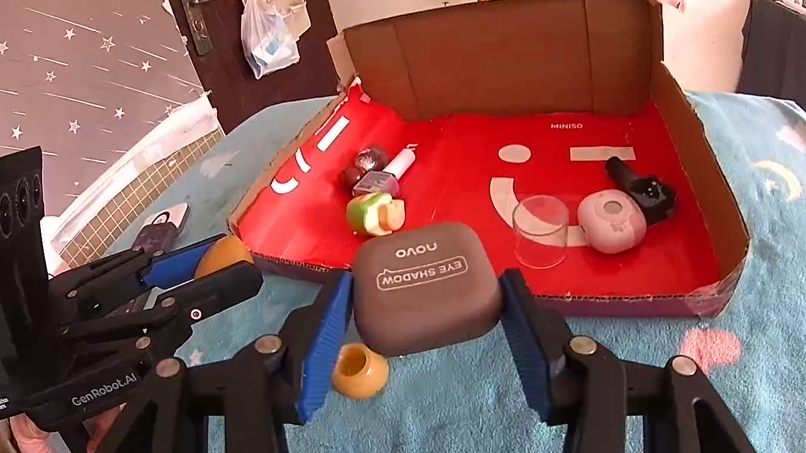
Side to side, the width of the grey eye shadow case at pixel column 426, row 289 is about 4.5 centimeters.
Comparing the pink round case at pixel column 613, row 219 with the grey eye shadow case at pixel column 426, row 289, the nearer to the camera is the grey eye shadow case.
